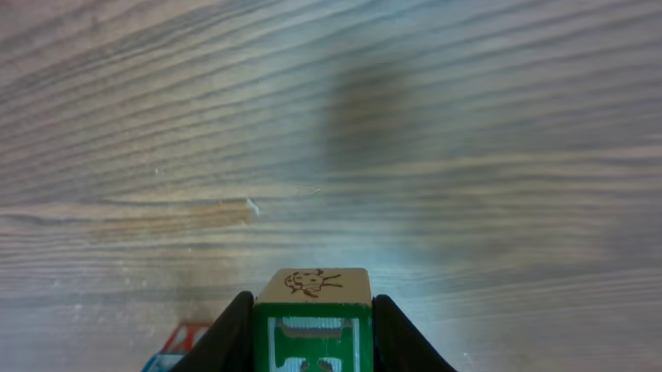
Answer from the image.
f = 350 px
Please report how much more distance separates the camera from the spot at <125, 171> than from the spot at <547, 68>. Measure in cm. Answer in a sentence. The gap is 4.2 cm.
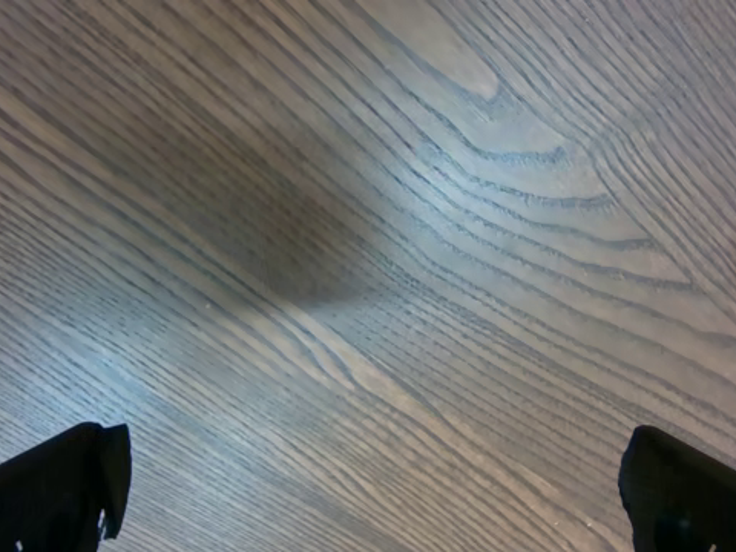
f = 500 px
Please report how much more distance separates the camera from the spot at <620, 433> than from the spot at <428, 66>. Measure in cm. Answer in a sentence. The gap is 6.5 cm.
